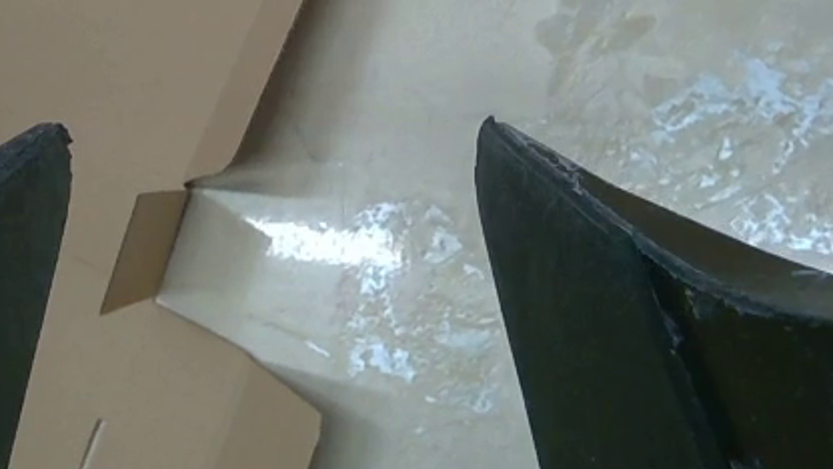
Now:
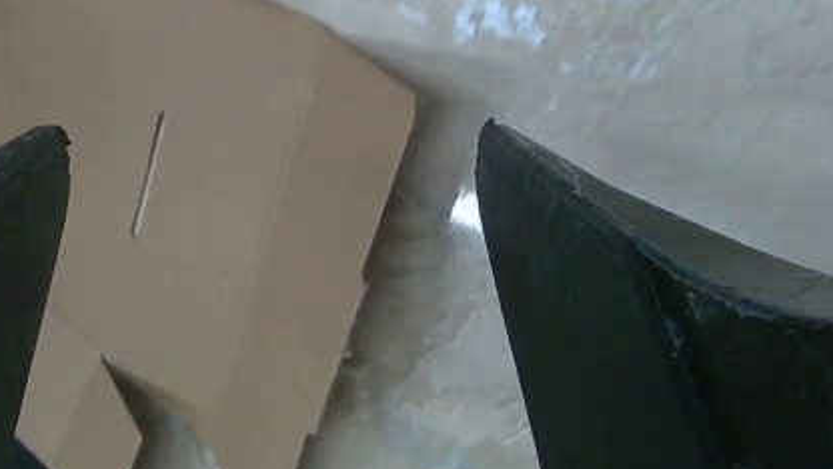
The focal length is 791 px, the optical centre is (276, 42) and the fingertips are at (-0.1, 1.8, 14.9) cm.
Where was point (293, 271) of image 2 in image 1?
out of view
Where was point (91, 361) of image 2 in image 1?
out of view
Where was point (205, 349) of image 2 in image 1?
out of view
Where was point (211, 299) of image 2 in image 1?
out of view
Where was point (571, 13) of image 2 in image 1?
[433, 357]
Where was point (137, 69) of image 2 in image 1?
[83, 378]
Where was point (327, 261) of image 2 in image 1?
out of view
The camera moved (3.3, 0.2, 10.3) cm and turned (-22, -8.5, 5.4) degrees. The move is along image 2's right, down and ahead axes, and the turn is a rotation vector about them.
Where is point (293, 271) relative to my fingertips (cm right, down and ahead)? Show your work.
Same point in image 1: out of view, so can't triangulate
Depth by eye ≈ 29.4 cm
Right of the camera = (x - centre x) · depth / focal length = (293 - 276) · 29.4 / 791 = 0.6 cm
Down from the camera = (y - centre y) · depth / focal length = (271 - 42) · 29.4 / 791 = 8.5 cm
From the fingertips = (right, down, depth) - fingertips = (0.6, 8.5, 29.4) - (-0.1, 1.8, 14.9) = (0.7, 6.7, 14.5) cm
Is that point where the fingertips would close? no
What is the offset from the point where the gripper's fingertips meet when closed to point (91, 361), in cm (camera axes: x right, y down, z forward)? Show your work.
Same point in image 1: out of view, so can't triangulate
Depth by eye ≈ 36.3 cm
Right of the camera ≈ -8.6 cm
Down from the camera ≈ 14.8 cm
From the fingertips = (right, down, depth) - fingertips = (-8.6, 14.8, 36.3) - (-0.1, 1.8, 14.9) = (-8.5, 13.0, 21.4) cm
Is that point where the fingertips would close? no
